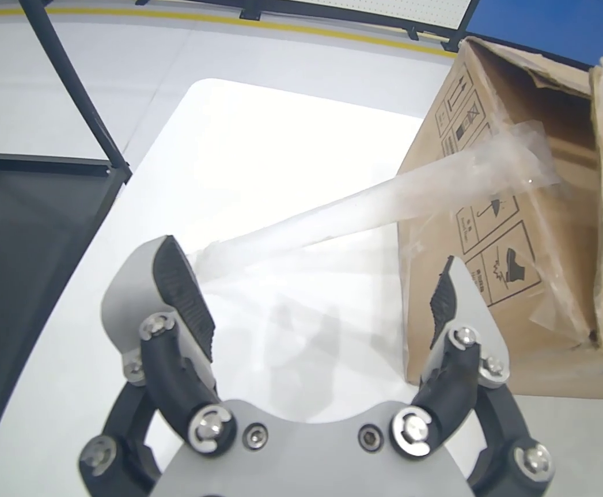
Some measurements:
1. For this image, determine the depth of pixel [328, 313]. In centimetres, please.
Approximately 25.4 centimetres.
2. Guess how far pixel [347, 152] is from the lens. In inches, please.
14.3 inches or so.
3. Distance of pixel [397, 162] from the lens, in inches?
14.1 inches.
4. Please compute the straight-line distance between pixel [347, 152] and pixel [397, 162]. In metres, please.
Around 0.067 metres.
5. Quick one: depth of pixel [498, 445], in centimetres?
It's about 6.8 centimetres away.
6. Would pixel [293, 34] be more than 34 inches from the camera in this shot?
Yes.
